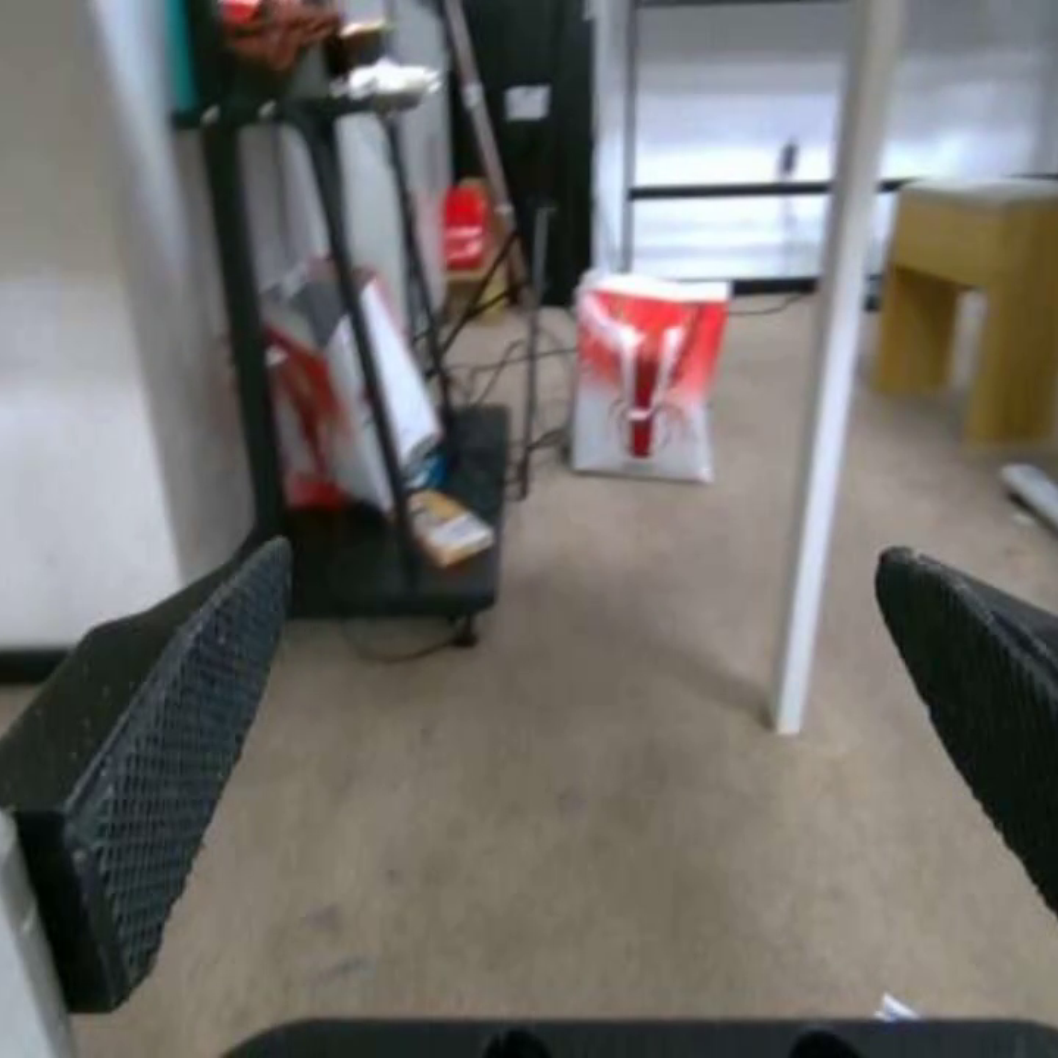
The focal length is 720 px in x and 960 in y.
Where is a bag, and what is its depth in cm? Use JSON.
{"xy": [651, 332], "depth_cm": 139.6}
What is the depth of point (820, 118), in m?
2.685
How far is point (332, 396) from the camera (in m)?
1.041
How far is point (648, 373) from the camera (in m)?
1.407
